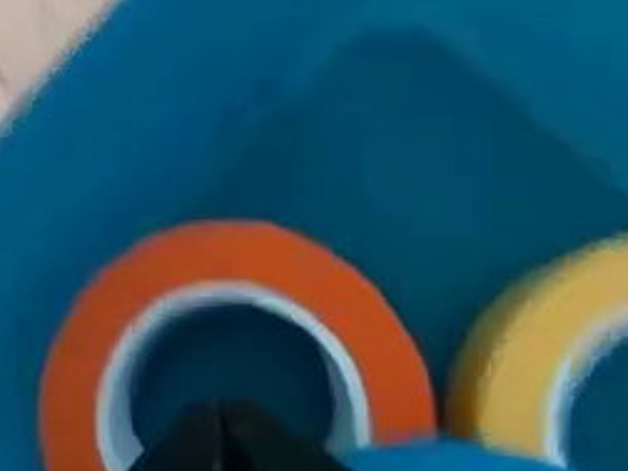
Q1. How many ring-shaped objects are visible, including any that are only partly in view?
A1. Two ring-shaped objects.

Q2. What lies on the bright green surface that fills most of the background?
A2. The surface is blue, not green.

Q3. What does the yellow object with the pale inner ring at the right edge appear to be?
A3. It appears to be a roll of tape.

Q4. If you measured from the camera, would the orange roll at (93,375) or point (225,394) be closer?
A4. the orange roll at (93,375)

